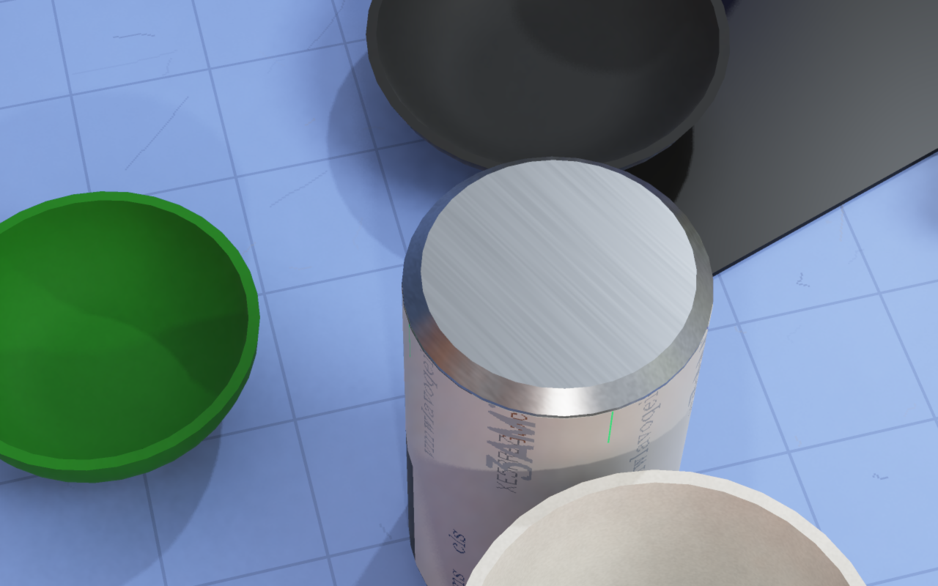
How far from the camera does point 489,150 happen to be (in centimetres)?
58.6

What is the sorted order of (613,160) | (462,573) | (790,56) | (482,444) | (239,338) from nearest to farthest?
(482,444), (462,573), (239,338), (613,160), (790,56)

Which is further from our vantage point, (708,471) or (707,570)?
(708,471)

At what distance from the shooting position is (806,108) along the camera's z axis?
60.4 cm

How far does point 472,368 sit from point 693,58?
211 mm

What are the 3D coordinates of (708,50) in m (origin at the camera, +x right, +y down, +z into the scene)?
(0.070, -0.071, 0.591)

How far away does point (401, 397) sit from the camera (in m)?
0.55

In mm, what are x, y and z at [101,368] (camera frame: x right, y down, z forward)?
(-100, 21, 549)

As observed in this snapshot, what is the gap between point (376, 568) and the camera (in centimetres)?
52.2

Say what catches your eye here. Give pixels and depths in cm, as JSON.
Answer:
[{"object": "bowl", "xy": [549, 75], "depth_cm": 60.5}]

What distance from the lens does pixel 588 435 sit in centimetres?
41.9

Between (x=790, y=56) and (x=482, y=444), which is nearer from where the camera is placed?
(x=482, y=444)

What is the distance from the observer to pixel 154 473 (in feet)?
1.76

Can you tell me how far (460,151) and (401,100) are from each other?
28 millimetres

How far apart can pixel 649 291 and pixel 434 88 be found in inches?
7.53

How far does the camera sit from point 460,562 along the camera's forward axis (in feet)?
1.58

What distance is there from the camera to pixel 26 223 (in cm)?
54.4

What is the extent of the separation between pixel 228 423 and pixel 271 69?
123 mm
